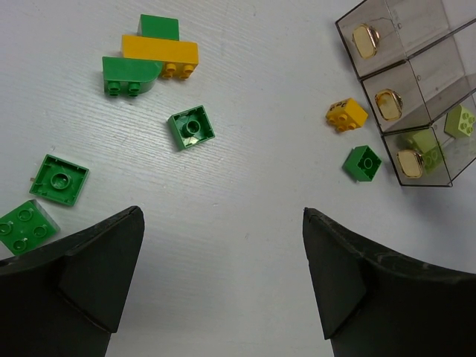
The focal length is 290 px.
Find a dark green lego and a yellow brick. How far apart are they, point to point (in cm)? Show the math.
Dark green lego: pixel (60, 178), depth ≈ 23.1 cm
Yellow brick: pixel (179, 55), depth ≈ 25.2 cm
Difference across the image ≈ 14.1 cm
Depth difference = 25.2 - 23.1 = 2.1 cm
Distance = √(difference across the image² + depth difference²) = √(14.1² + 2.1²) = 14.3 cm
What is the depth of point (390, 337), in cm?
6.9
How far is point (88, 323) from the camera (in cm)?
9.4
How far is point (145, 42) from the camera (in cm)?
24.1
